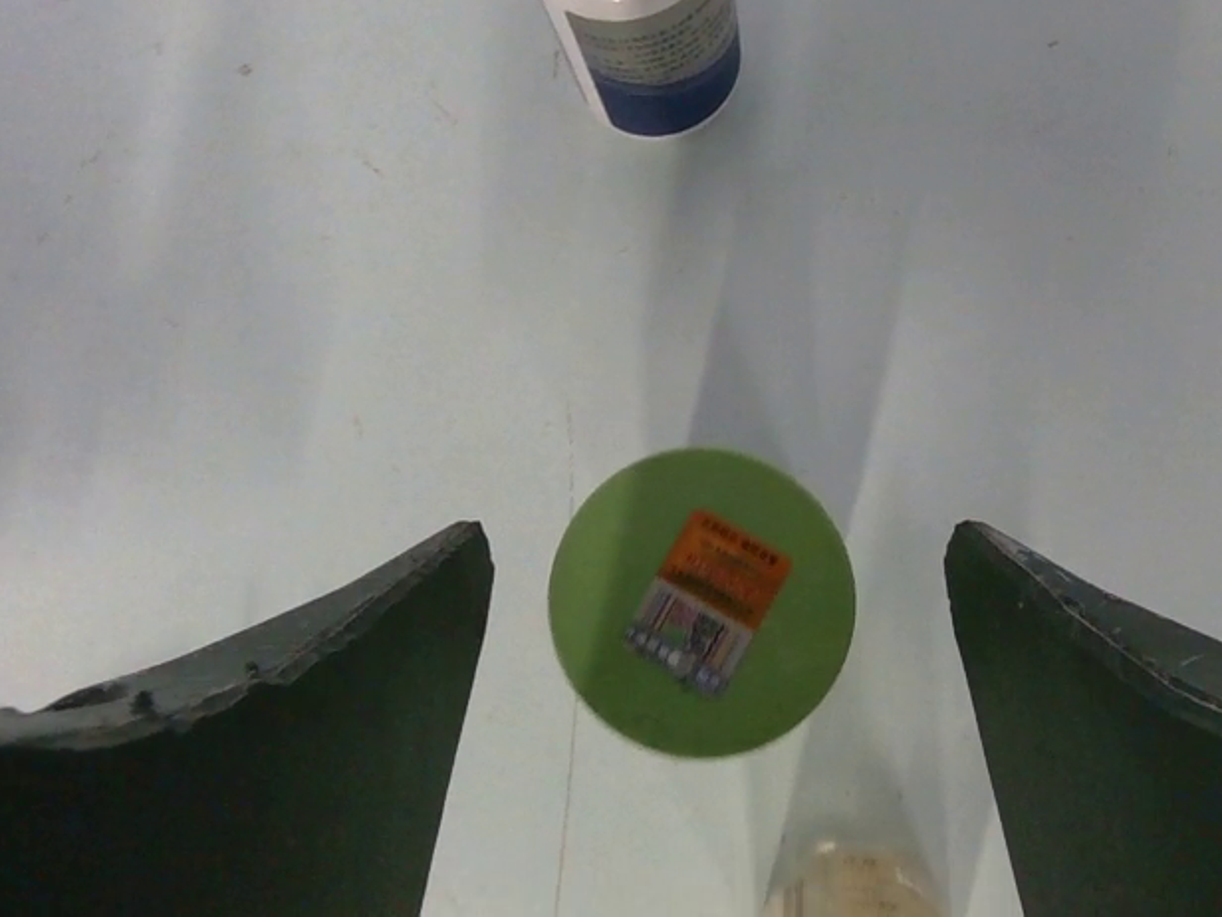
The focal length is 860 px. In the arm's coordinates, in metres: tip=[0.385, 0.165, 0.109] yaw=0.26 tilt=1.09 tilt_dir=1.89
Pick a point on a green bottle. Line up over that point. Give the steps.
Green bottle: at (703, 600)
Where the gripper would land: (718, 542)
Offset right in the picture ≈ -0.001 m
Offset up in the picture ≈ -0.010 m
Picture right, in the arm's axes = (cos(yaw), sin(yaw)) = (cos(0.26), sin(0.26)) = (0.966, 0.257)
Picture up, in the arm's axes = (-sin(yaw), cos(yaw)) = (-0.257, 0.966)
Move = offset right × picture right + offset up × picture up = -0.001 × (0.966, 0.257) + (-0.010) × (-0.257, 0.966) = (0.002, -0.010) m
New position = tip + move = (0.385, 0.165) + (0.002, -0.010) = (0.387, 0.155) m
Distance to move = √(0.002² + (-0.010)²) = 0.010 m
Lined up already (within 0.02 m)? 0.010 < 0.02, so yes
